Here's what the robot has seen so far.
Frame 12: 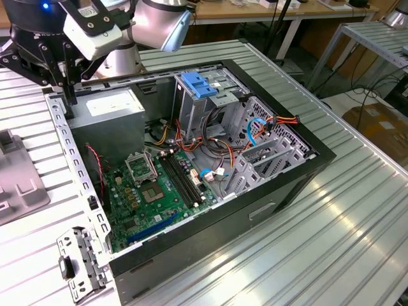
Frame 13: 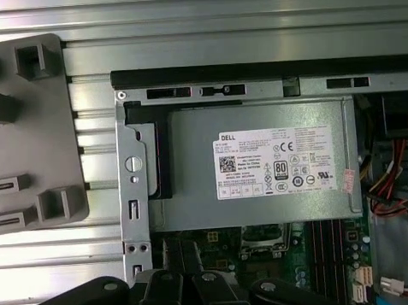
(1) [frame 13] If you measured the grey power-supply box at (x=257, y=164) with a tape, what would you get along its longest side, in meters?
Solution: 0.120 metres
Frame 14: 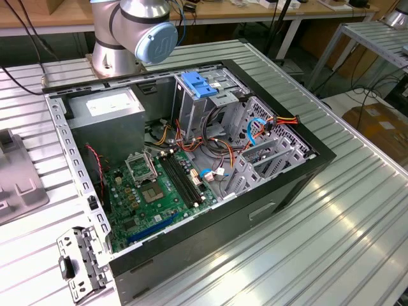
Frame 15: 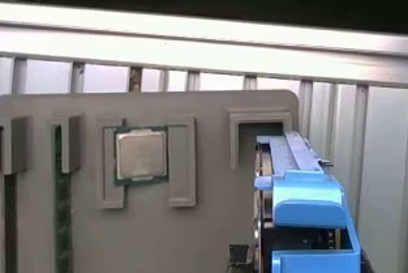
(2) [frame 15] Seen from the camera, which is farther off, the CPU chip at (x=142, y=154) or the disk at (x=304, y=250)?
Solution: The CPU chip
